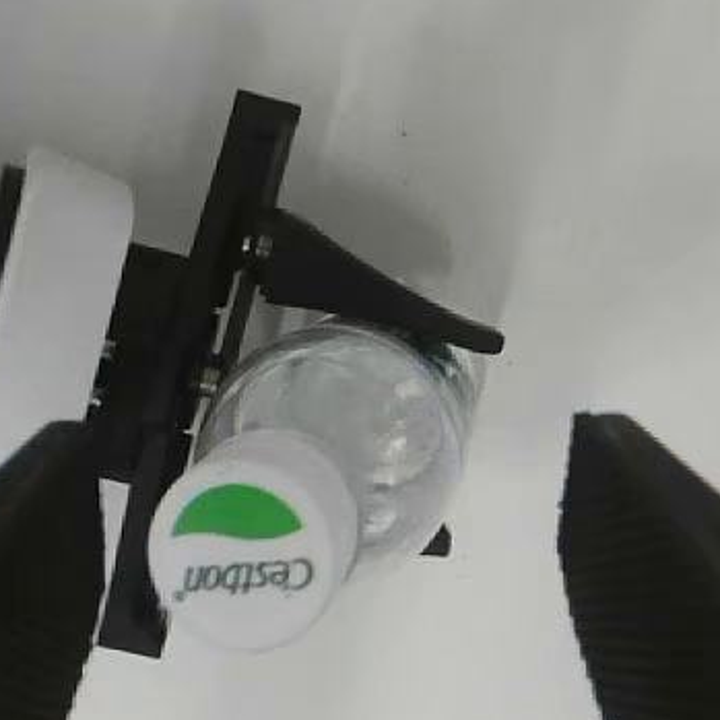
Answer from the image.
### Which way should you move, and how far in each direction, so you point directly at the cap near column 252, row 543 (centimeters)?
Translate 1.2 centimetres left and 2.4 centimetres down.

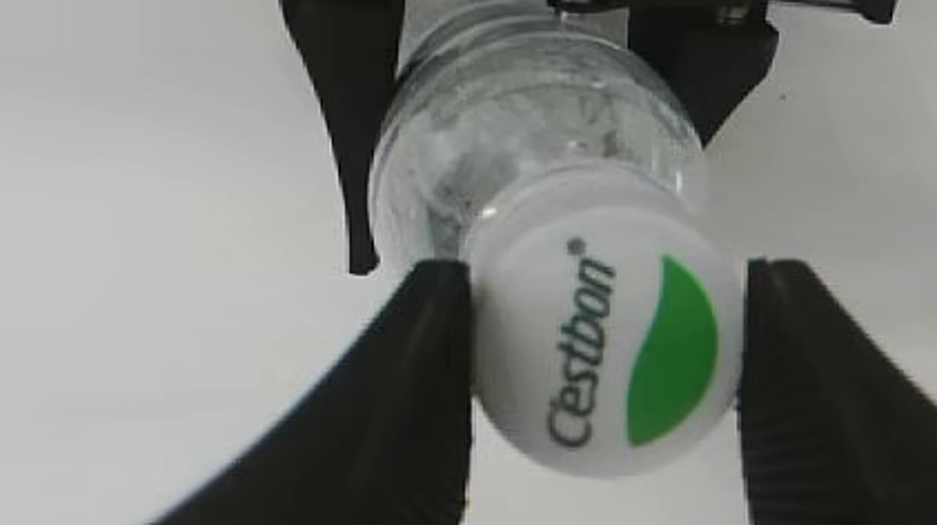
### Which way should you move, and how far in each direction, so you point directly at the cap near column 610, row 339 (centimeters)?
Translate 0.0 centimetres left and 1.1 centimetres up.

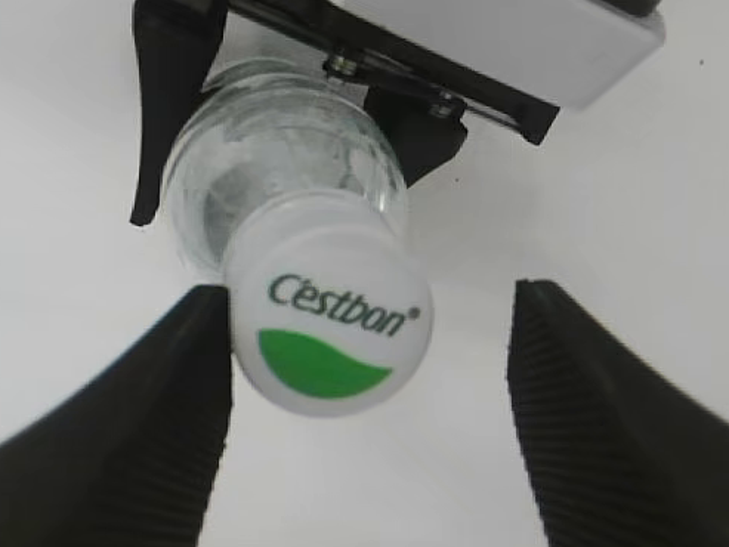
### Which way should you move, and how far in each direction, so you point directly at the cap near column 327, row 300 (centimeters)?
Translate 0.7 centimetres left and 1.9 centimetres up.

